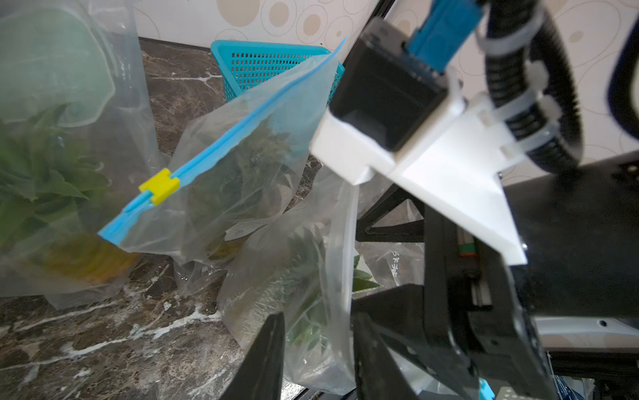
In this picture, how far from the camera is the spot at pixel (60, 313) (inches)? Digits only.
10.4
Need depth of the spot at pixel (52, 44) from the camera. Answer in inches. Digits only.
5.7
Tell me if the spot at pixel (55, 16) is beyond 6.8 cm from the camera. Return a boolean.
True
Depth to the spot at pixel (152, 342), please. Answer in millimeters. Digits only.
290
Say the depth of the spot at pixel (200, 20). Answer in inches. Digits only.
21.4
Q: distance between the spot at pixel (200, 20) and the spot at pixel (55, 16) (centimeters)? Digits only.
51.5
